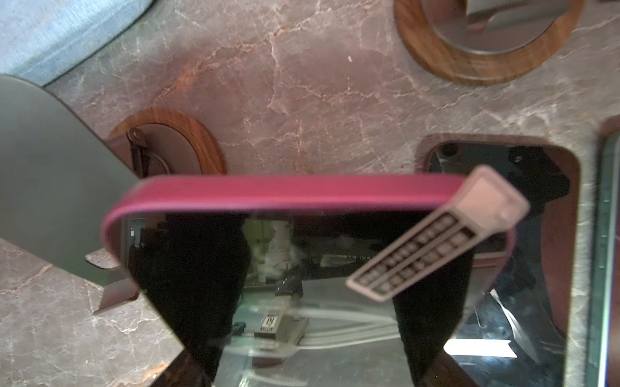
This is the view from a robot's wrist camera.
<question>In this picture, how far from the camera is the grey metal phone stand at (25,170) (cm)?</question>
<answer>Estimated at 8.6 cm.</answer>
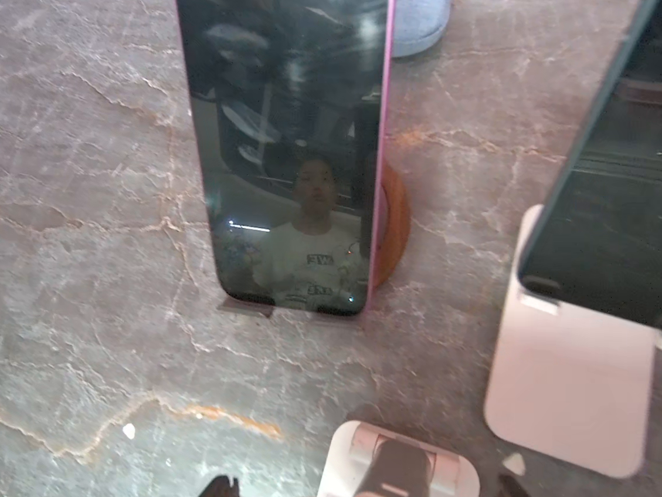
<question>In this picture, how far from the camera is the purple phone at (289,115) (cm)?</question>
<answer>Estimated at 14.3 cm.</answer>
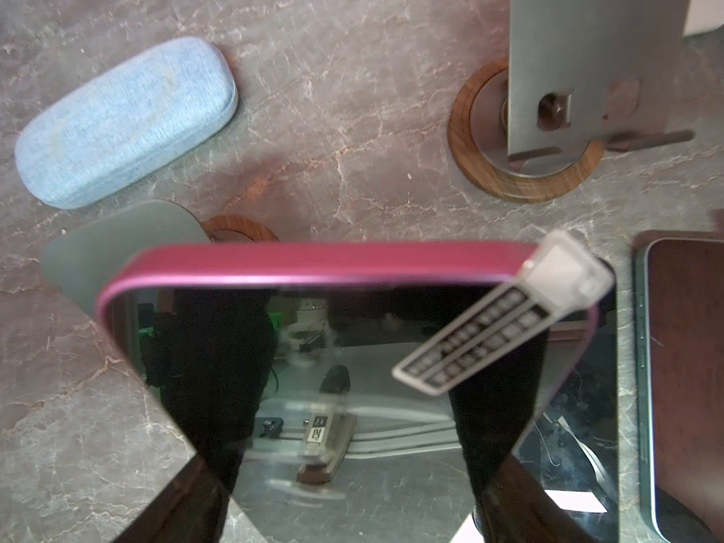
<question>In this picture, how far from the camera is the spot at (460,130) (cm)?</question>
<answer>Estimated at 19.9 cm.</answer>
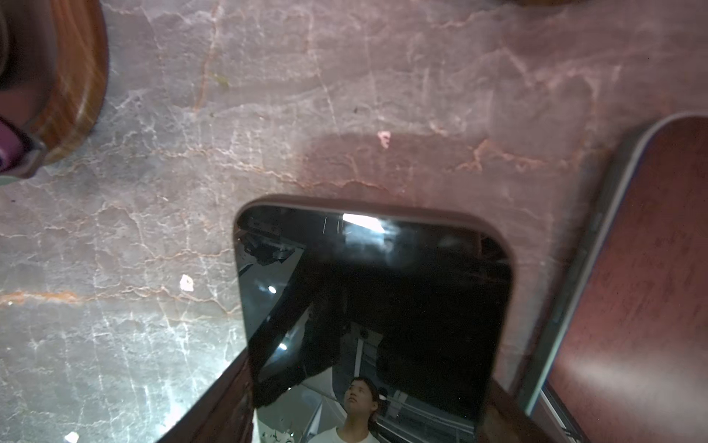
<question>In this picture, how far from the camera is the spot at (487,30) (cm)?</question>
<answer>Estimated at 8.2 cm.</answer>
